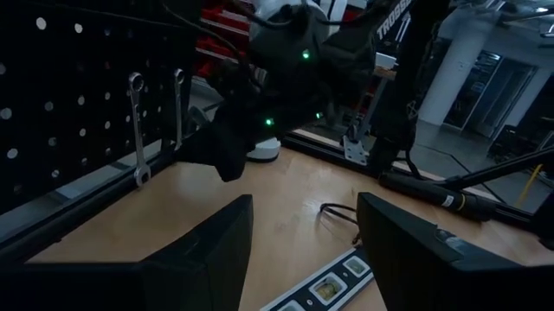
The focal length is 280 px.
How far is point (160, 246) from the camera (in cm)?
28.8
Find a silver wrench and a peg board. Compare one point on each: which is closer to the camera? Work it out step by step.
Silver wrench: at (143, 171), depth ≈ 35.6 cm
Peg board: at (74, 48), depth ≈ 23.7 cm
Comparison: 23.7 < 35.6
Closer: peg board
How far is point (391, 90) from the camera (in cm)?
55.7
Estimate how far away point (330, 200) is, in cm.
48.0
